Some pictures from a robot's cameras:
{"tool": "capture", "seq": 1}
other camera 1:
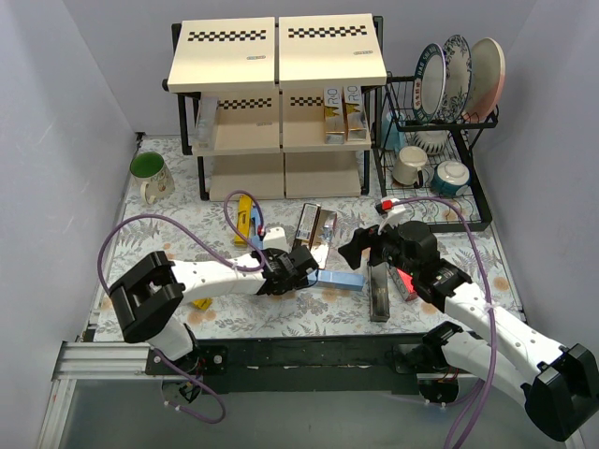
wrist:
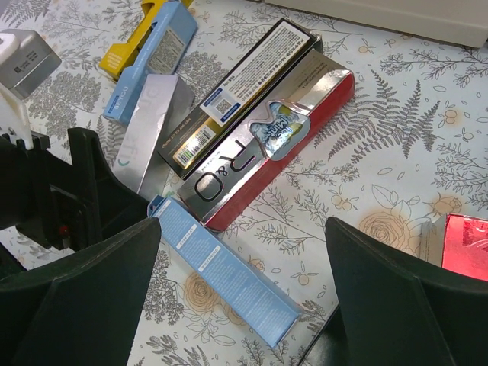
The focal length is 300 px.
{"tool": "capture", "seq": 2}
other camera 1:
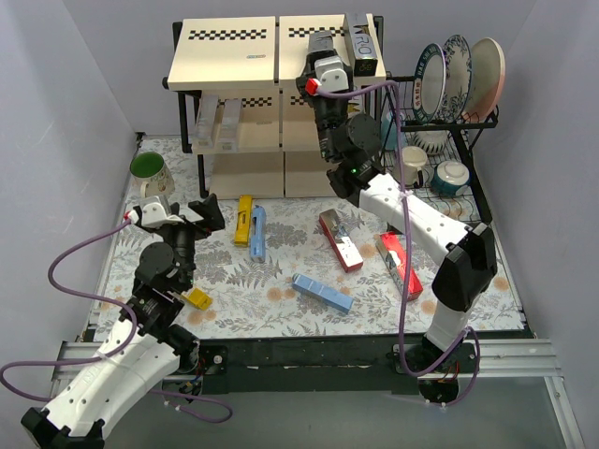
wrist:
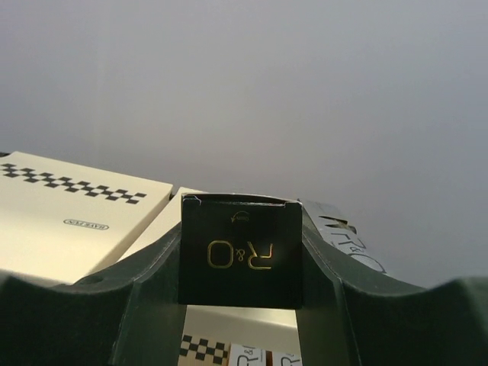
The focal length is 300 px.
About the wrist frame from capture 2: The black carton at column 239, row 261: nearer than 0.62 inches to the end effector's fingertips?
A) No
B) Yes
A) No
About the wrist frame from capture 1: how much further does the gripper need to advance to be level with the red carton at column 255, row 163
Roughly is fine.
4 inches
